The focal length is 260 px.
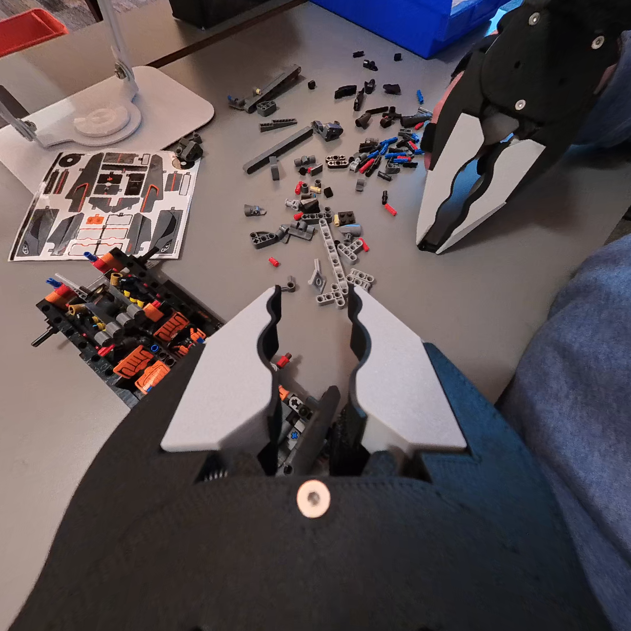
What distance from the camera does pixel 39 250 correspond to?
0.253m

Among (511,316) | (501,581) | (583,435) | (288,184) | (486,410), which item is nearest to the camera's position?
(501,581)

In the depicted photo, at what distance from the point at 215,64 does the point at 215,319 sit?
1.330ft

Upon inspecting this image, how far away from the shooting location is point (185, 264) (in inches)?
9.96

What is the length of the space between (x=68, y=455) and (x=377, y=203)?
343 millimetres

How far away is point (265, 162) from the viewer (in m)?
0.305

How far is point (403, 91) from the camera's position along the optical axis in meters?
0.364

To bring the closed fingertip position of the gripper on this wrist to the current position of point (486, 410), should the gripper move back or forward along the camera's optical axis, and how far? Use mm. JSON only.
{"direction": "back", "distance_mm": 82}

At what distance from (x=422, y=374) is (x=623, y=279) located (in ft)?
0.665

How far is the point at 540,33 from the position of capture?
0.541 ft

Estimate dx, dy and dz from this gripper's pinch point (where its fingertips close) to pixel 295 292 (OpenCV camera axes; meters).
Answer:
(-0.018, -0.005, 0.091)

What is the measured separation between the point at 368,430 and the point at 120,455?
0.193ft

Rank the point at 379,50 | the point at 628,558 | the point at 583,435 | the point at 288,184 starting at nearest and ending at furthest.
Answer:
1. the point at 628,558
2. the point at 583,435
3. the point at 288,184
4. the point at 379,50

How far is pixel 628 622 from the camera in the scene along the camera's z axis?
0.121 metres

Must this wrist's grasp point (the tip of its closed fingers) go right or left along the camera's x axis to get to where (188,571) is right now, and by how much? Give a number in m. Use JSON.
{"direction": "left", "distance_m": 0.020}

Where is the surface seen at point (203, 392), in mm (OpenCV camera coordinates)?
(-32, 22, 75)

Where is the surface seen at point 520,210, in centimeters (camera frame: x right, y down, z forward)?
(21.9, -11.2, 28.3)

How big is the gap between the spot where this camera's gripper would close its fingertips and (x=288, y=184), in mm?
196

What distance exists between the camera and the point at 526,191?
0.294 m

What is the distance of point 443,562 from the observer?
0.137ft

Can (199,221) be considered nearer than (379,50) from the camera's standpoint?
Yes

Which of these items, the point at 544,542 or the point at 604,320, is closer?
the point at 544,542

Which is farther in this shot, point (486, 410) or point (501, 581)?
point (486, 410)

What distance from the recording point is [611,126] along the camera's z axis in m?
0.253

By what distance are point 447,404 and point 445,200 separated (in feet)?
0.689

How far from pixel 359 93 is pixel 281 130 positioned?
11.7 cm

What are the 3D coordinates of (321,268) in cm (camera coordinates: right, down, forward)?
(0.6, -4.4, 25.3)
